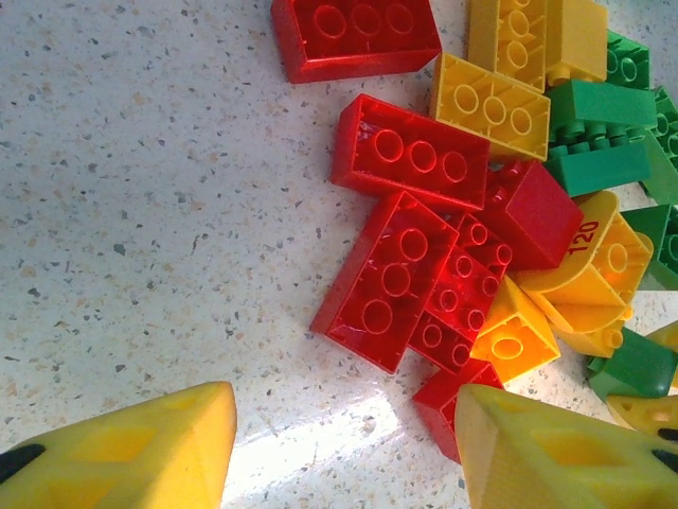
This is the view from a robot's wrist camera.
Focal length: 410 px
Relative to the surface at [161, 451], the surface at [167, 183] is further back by 8.6 centimetres.
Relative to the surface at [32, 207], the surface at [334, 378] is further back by 3.6 centimetres.
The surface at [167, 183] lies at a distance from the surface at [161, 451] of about 10.8 centimetres.
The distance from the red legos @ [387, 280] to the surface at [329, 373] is 4.4 centimetres.
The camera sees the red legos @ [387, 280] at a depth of 16.2 centimetres.
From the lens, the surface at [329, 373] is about 16.7 centimetres away.
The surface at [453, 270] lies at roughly 16.8 centimetres from the camera.
